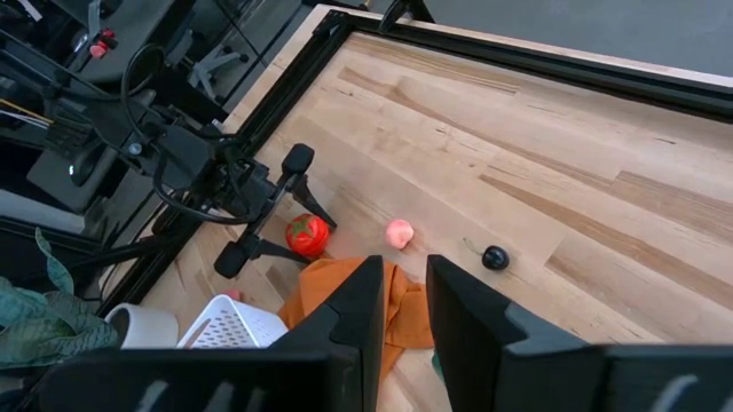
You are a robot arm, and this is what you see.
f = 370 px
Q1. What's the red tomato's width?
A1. Best guess: 5.2 cm.

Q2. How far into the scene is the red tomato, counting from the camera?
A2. The camera is 46.7 cm from the red tomato.

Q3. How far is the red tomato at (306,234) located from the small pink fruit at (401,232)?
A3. About 12.6 cm, straight-line.

